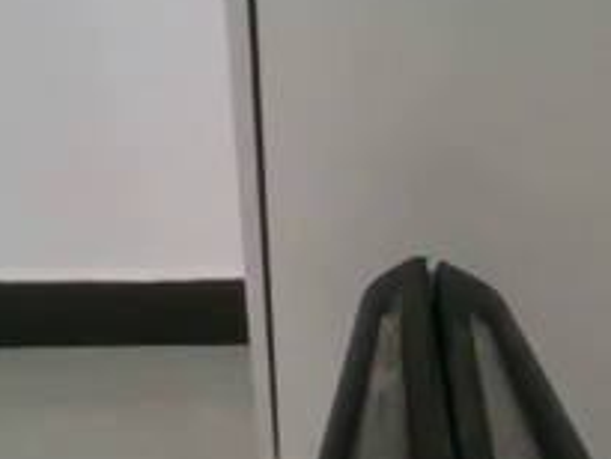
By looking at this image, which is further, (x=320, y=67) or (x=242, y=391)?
(x=242, y=391)

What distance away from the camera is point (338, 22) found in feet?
1.245

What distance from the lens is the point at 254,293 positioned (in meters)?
0.453

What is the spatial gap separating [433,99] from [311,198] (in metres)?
0.067

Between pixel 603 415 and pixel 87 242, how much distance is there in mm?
419

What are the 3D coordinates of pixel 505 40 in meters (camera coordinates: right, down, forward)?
(0.078, -0.073, 0.389)

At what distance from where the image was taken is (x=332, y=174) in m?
0.420

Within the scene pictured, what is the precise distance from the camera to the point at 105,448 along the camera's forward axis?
2.413 feet

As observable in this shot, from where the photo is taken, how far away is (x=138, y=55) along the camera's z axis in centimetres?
67.4

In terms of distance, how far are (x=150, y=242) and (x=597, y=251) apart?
1.322 feet

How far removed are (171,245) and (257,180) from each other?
36.2 cm

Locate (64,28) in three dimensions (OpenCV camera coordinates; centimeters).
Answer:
(-15.7, -12.9, 66.3)

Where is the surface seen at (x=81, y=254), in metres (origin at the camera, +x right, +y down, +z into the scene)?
(-0.173, 0.021, 0.771)

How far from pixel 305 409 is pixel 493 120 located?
186 millimetres

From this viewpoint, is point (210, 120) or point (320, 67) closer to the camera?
point (320, 67)

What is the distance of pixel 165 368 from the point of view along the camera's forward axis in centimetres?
79.5

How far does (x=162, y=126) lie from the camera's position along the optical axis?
70.7 centimetres

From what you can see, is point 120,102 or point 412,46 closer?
point 412,46

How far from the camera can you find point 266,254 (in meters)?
0.442

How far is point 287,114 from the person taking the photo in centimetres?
40.1

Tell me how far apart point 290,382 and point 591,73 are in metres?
0.209
